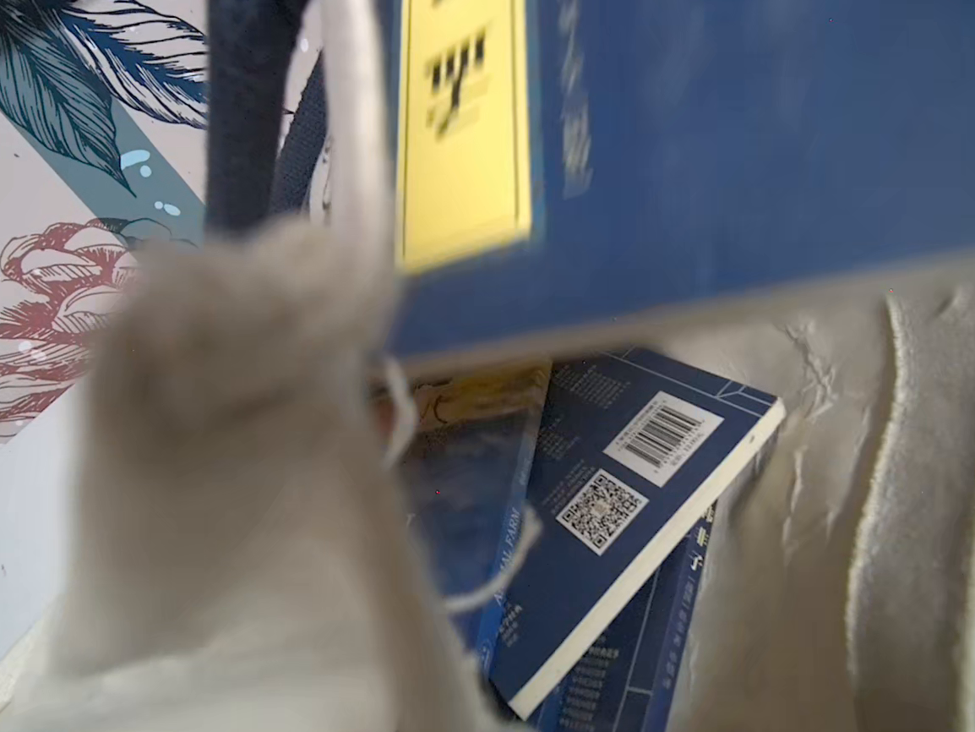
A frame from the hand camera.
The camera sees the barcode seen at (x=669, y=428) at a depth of 8.5 inches.
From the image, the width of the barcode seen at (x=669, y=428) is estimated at 1.3 inches.
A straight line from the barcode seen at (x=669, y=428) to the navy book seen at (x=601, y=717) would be 3.8 inches long.
